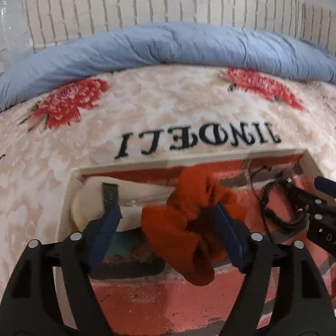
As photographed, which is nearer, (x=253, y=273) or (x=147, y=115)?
(x=253, y=273)

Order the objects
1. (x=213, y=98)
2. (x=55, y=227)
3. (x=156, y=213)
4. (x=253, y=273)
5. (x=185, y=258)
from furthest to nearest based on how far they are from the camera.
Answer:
(x=213, y=98) → (x=55, y=227) → (x=156, y=213) → (x=185, y=258) → (x=253, y=273)

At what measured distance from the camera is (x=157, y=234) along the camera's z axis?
0.104 metres

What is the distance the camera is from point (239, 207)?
0.407 feet

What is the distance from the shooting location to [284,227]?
0.139 meters

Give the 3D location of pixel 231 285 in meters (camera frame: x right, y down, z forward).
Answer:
(0.060, 0.111, 0.111)

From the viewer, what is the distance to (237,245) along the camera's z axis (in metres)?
0.069

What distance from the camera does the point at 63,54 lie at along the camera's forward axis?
357 millimetres

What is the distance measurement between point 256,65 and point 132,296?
68.4 cm

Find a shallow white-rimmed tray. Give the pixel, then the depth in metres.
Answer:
(166, 163), 0.167 metres

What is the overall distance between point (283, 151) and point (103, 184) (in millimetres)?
227

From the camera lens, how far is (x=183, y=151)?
213 millimetres

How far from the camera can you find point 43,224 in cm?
14.3

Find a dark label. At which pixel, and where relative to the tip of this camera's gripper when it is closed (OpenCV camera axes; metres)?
(110, 194), offset (-0.048, -0.009, 0.000)

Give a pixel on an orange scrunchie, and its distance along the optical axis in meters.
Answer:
[187,227], 0.115 meters

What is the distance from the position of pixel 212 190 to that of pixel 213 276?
7.0 cm

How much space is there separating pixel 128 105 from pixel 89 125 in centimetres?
8.6

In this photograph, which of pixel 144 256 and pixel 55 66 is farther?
pixel 55 66

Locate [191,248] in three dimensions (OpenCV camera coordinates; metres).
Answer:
(0.015, 0.052, 0.094)

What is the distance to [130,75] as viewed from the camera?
0.395m
